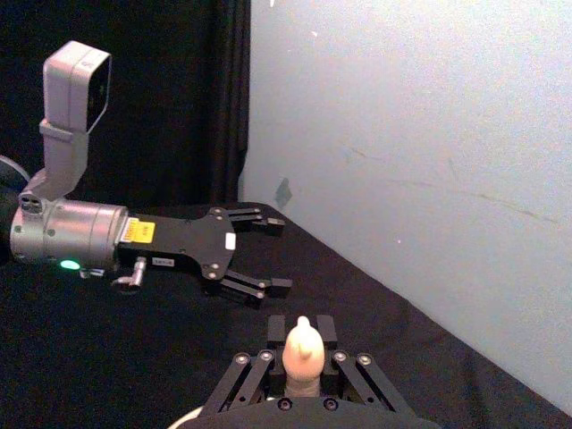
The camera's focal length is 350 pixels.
Prompt: Between the surface at (445,118) and the black curtain near (180,89), what's the distance? In meters, please.
Response: Approx. 0.637 metres.

Prompt: Estimate the camera's range to the surface at (151,49). In meters, please.
Response: Approx. 0.792 metres.

Prompt: How far away does the black curtain near (180,89) sit from the point where this was shot? In meters, please.
Response: Approx. 0.848 metres.

Prompt: does the surface at (538,168) exceed 0.8 metres in distance from the camera
Yes or no?
Response: No.

Prompt: What's the z-distance of the surface at (49,73) from the camera? In meters, please.
Response: Approx. 0.190 metres.

